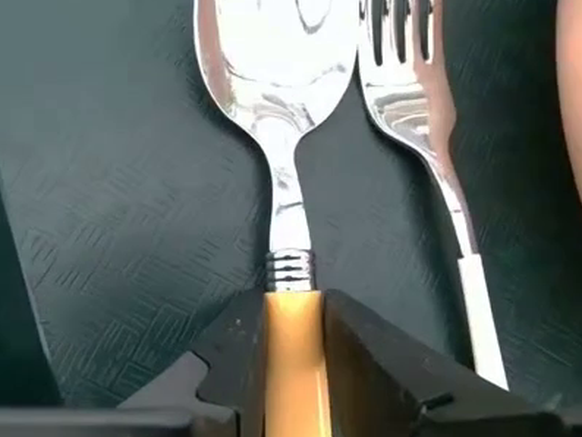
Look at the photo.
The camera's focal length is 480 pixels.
Determine whether the fork at x=420, y=129 is positioned at a distance of less than 60 millimetres from the camera.
(A) Yes
(B) No
Answer:
B
Determine whether the spoon at x=280, y=100 is positioned at a distance of less than 52 millimetres from the camera.
(A) No
(B) Yes
Answer:
A
Determine whether point x=242, y=351 is positioned at a distance of less than 50 millimetres from the camera.
(A) No
(B) Yes
Answer:
A
